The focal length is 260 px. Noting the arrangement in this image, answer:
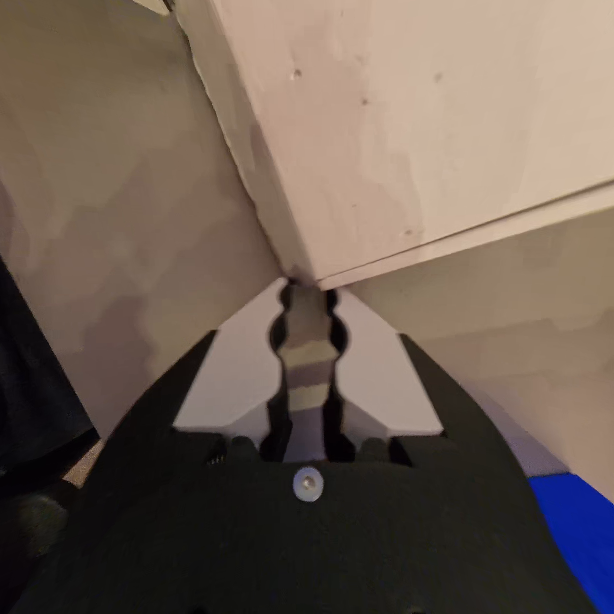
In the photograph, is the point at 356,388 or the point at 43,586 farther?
the point at 356,388

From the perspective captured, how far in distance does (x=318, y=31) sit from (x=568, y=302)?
0.20m

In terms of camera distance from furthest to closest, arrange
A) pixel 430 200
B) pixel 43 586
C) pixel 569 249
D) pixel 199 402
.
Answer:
pixel 569 249 > pixel 430 200 > pixel 199 402 > pixel 43 586

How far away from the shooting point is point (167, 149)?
153 millimetres

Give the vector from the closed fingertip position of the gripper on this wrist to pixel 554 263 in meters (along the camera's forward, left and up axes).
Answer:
(0.001, -0.147, 0.011)

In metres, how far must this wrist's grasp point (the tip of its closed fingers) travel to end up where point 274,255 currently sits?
0.03

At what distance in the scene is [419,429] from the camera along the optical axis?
0.207 ft

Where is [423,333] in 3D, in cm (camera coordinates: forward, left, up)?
(17.1, -7.7, -1.8)

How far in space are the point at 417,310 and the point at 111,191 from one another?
0.21 metres

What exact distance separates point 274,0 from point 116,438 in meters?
0.14

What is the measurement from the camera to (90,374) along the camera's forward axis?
0.20 m

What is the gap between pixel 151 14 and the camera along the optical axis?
0.14 meters

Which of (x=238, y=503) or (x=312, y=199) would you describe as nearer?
(x=238, y=503)

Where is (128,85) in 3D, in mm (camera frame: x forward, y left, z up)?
(146, 101, 126)

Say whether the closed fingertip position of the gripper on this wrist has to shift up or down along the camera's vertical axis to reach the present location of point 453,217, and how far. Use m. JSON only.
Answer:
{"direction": "up", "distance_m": 0.019}

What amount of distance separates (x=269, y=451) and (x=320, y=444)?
39 mm

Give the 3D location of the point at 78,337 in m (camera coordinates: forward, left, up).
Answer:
(0.189, 0.168, -0.023)

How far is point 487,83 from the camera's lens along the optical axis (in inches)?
3.19

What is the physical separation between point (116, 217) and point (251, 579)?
0.20 m

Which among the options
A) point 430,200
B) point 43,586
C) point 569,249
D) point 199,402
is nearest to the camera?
point 43,586

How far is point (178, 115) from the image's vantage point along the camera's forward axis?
0.487 feet

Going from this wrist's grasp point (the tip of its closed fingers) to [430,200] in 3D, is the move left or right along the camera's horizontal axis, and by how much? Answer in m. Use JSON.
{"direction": "right", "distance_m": 0.046}

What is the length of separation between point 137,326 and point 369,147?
18.4 cm

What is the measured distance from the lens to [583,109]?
0.256 ft

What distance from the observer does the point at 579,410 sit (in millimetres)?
176

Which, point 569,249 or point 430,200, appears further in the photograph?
point 569,249

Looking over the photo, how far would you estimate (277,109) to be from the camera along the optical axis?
0.316 feet
